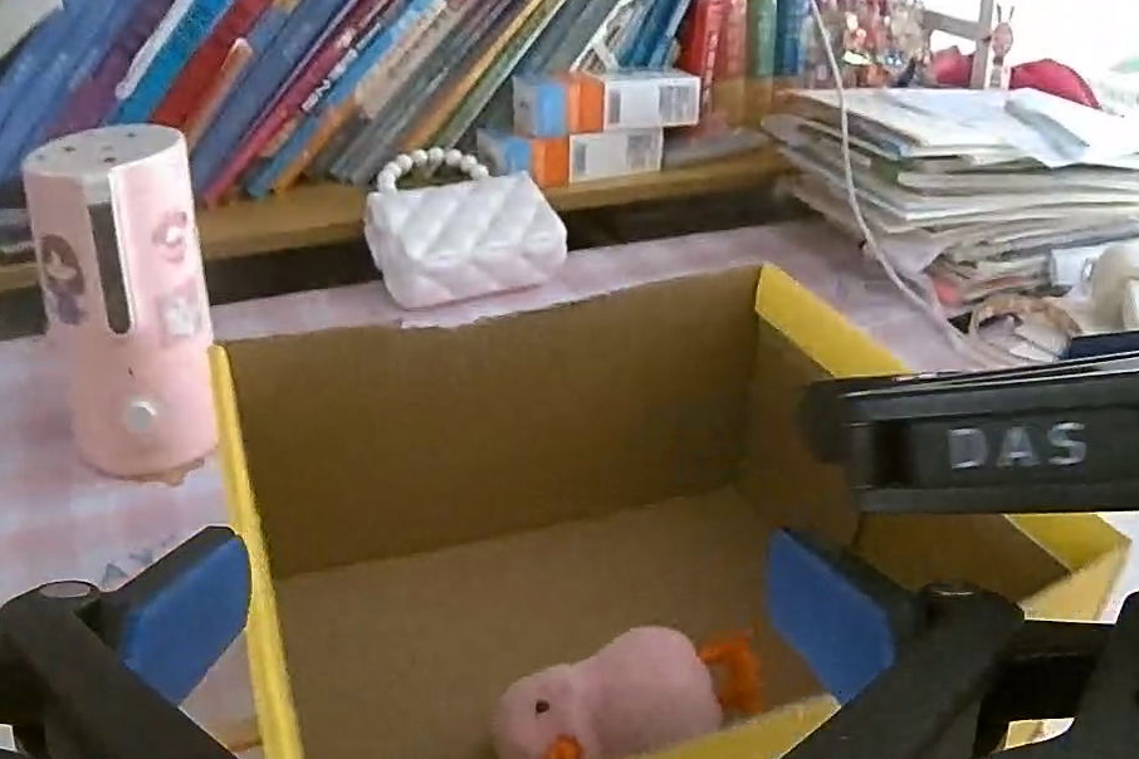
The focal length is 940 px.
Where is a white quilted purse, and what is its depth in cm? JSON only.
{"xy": [467, 225], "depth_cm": 62.3}
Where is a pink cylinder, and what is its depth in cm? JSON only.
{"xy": [127, 313], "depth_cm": 40.6}
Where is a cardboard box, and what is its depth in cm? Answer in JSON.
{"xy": [485, 426], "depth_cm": 38.4}
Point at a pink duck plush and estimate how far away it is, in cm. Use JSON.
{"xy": [611, 696], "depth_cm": 27.9}
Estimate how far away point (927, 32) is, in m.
0.844
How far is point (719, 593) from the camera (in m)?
0.380
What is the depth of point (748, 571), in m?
0.393
